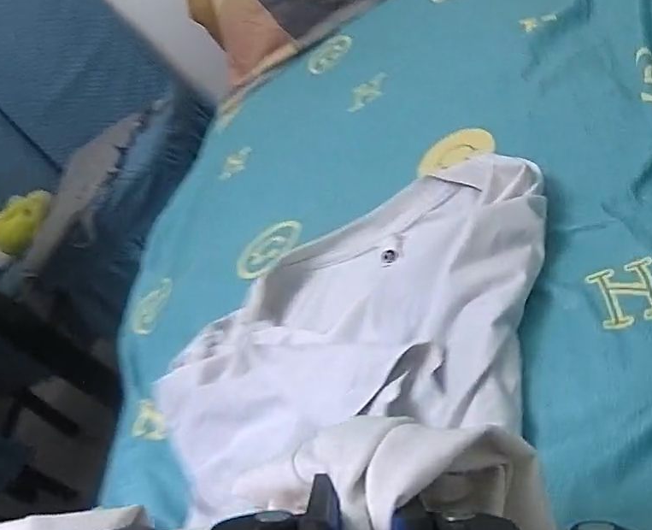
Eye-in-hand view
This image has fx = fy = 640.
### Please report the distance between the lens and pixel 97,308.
It's 123.2 cm away.

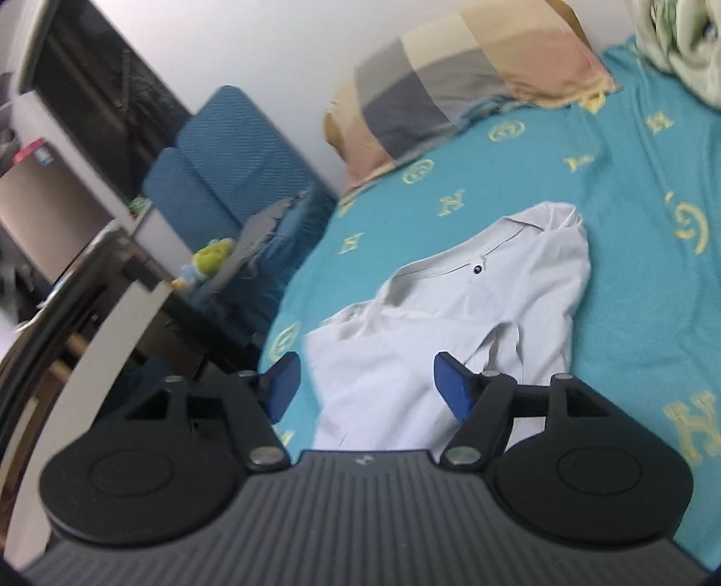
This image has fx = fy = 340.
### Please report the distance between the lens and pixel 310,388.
It's 40.0 cm away.

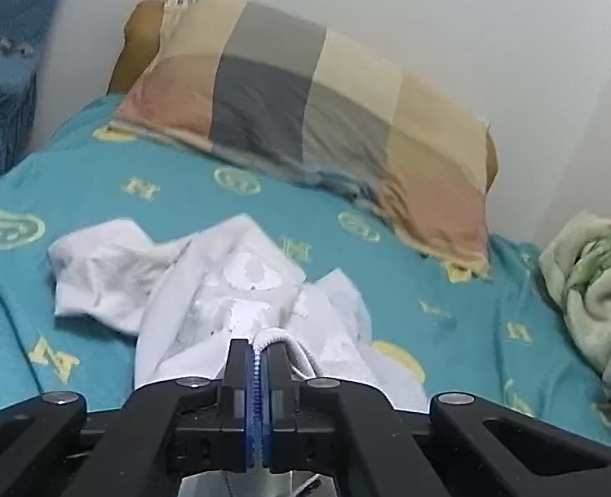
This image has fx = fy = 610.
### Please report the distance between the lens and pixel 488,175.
It's 128.1 cm away.

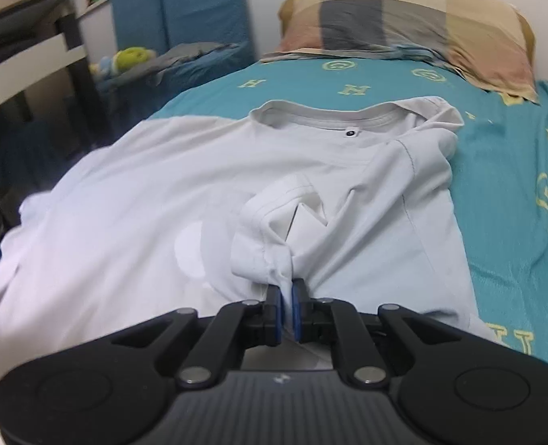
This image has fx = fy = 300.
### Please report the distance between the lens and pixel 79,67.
It's 55.2 cm away.

